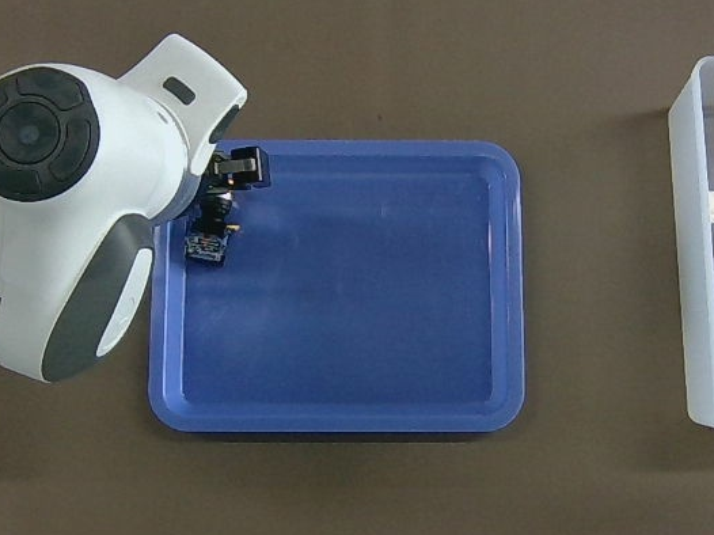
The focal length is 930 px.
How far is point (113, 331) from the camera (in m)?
0.560
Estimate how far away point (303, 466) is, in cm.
85.8
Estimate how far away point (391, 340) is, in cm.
87.7
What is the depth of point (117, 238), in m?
0.523
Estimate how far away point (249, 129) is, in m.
0.896
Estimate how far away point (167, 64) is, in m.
0.617
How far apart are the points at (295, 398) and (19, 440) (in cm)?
25.6
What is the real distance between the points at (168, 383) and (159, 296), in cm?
8.0
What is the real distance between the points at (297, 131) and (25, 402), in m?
0.359
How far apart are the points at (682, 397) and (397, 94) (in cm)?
39.4
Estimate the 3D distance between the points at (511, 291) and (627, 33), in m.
0.292
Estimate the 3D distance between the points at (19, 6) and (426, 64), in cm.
40.6
